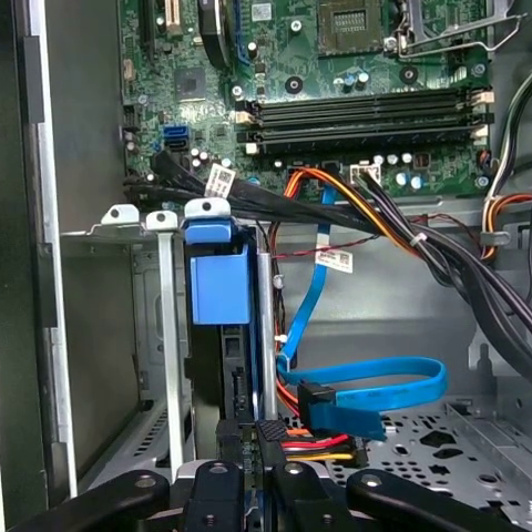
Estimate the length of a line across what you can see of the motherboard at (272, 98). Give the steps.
True span ≈ 23.9 cm
Endpoints: (124, 98), (492, 98)
Span in pixels = 492 - 124 = 368 px
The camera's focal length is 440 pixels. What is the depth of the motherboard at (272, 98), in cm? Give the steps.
Distance = focal length * true span / span in pixels = 440 * 23.9 / 368 = 28.6 cm
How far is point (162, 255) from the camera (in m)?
0.173
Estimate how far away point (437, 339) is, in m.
0.312
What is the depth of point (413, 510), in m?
0.096
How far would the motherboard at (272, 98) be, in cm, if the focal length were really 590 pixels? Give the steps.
Distance = focal length * true span / span in pixels = 590 * 23.9 / 368 = 38.3 cm
